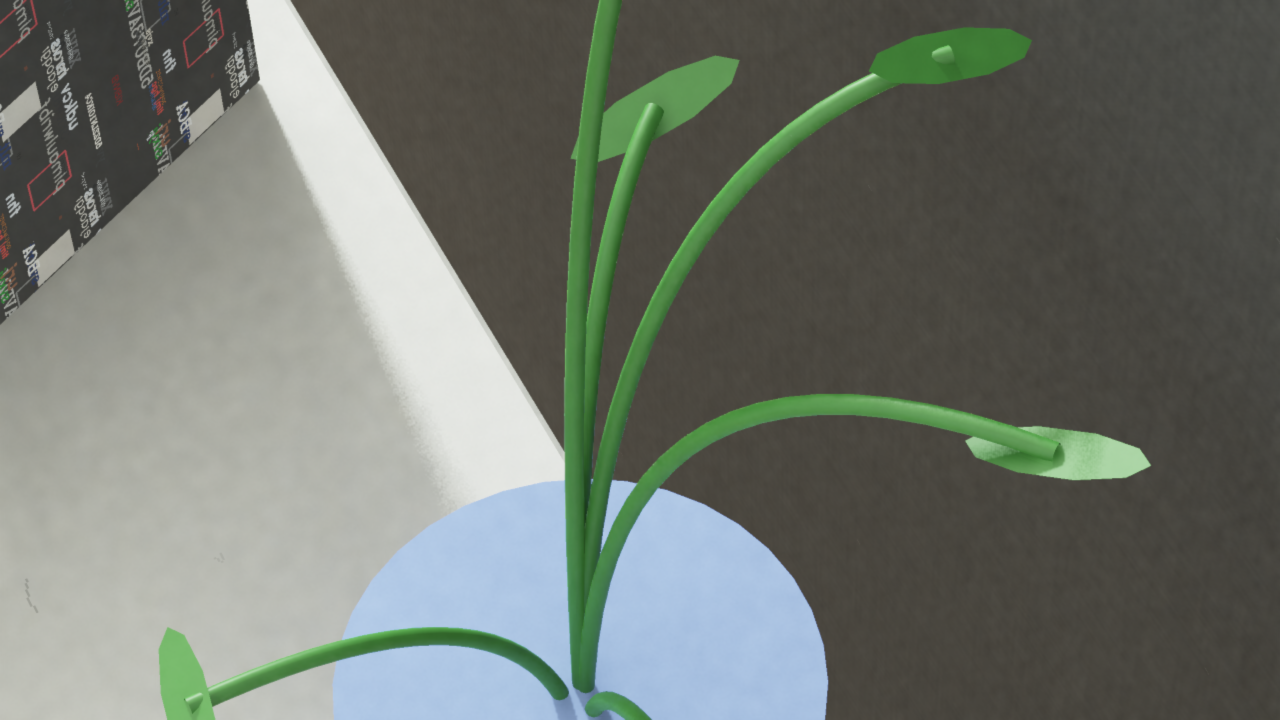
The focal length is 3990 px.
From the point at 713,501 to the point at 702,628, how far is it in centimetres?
63.9

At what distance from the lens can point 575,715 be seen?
874 millimetres

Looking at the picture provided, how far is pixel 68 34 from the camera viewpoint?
102.0 cm

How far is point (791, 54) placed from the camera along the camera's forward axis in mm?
1230

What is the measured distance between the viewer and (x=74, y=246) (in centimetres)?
107.5

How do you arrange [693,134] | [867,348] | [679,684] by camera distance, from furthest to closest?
[693,134] → [867,348] → [679,684]

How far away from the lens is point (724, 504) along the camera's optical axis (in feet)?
4.960

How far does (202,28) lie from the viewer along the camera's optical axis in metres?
1.073

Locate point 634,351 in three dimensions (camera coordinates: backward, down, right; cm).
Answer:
(-78.5, -0.2, -0.1)

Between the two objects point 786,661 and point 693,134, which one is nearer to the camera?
point 786,661

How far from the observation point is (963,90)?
1105 millimetres

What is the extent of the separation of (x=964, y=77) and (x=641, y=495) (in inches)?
4.55

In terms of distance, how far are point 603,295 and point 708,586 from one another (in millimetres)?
116

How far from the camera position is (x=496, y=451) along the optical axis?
1.036 m

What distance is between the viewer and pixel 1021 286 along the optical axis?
112.4cm

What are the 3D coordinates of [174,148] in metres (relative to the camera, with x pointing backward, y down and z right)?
(-1.092, -0.058, -0.128)

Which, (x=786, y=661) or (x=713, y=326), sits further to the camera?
(x=713, y=326)

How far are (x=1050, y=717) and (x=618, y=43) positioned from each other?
30.2 centimetres

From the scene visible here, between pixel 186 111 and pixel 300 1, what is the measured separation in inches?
30.70

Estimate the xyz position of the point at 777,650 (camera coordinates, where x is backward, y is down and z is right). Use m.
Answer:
(-0.882, 0.064, 0.030)

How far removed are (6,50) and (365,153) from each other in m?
0.128

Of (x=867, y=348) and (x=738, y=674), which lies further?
(x=867, y=348)

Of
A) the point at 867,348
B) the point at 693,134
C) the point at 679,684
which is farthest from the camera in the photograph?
the point at 693,134
